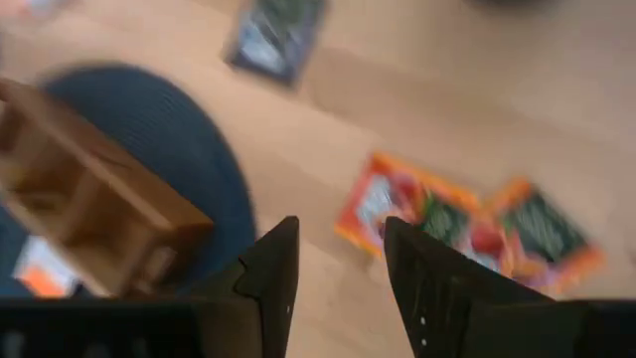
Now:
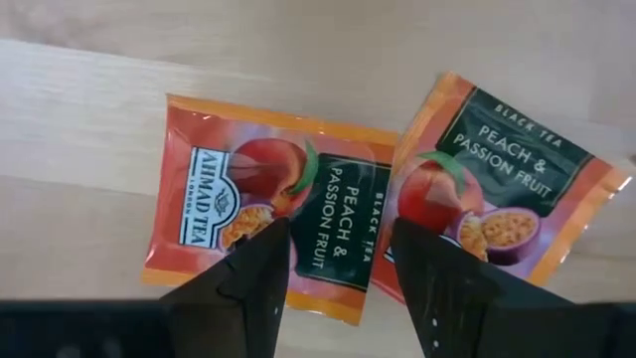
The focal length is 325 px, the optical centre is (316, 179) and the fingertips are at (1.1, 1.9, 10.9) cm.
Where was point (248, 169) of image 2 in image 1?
[397, 193]
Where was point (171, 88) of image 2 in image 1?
[374, 146]
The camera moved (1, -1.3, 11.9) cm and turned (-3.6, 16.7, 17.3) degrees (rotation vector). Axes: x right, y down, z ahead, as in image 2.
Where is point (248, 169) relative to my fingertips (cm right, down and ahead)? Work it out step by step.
Match in image 1: (397, 193)
Lens distortion: small
Without the rotation = (397, 193) rotated by (3.6, -16.7, -17.3) degrees = (299, 163)
Parallax in x = 299 − 248 = 51 px
Pixels from centre = 299 − 316 = -17 px
Depth = (focal length × move right − pixels from centre × move ahead) / parallax = (325 × 1 − (-17) × 11.9) / 51 = (325 − (-202.3)) / 51 = 527.3 / 51 = 10.3 cm
Right of the camera = (x − centre x) × depth / focal length = (248 − 316) × 10.3 / 325 = -2.2 cm
Down from the camera = (y − centre y) × depth / focal length = (169 − 179) × 10.3 / 325 = -0.3 cm
Offset = (right, down, depth) − fingertips = (-2.2, -0.3, 10.3) − (1.1, 1.9, 10.9) = (-3.3, -2.2, -0.6) cm
Between the fingers? no
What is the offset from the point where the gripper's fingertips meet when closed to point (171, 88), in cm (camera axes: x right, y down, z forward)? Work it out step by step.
Match in image 1: (374, 146)
Lens distortion: small
Without the rotation = (374, 146) rotated by (3.6, -16.7, -17.3) degrees = (264, 124)
Parallax in x = 264 − 171 = 93 px
Pixels from centre = 264 − 316 = -52 px
Depth = (focal length × move right − pixels from centre × move ahead) / parallax = (325 × 1 − (-52) × 11.9) / 93 = (325 − (-618.8)) / 93 = 943.8 / 93 = 10.1 cm
Right of the camera = (x − centre x) × depth / focal length = (171 − 316) × 10.1 / 325 = -4.5 cm
Down from the camera = (y − centre y) × depth / focal length = (88 − 179) × 10.1 / 325 = -2.8 cm
Offset = (right, down, depth) − fingertips = (-4.5, -2.8, 10.1) − (1.1, 1.9, 10.9) = (-5.6, -4.7, -0.8) cm
Between the fingers? no
